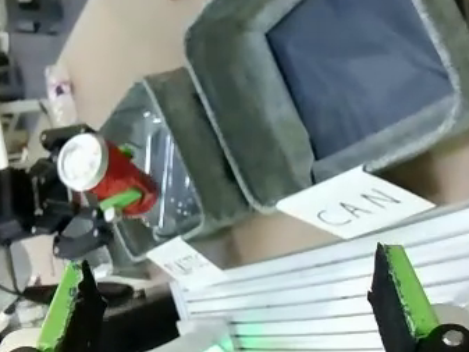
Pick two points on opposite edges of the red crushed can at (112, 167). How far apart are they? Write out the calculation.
True size ~ 4.7 cm
Endpoints: (95, 195), (123, 152)
Apparent size = sqrt((123 - 95)**2 + (195 - 152)**2) = 51 px
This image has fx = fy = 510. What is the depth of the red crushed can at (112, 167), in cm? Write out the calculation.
Distance = focal length * true size / apparent size = 510 * 4.7 / 51 = 47.0 cm
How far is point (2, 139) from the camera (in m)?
2.04
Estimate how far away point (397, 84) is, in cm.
45.1
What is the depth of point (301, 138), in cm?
56.4
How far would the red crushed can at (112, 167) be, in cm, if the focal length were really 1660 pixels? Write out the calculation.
Distance = focal length * true size / apparent size = 1660 * 4.7 / 51 = 153.0 cm
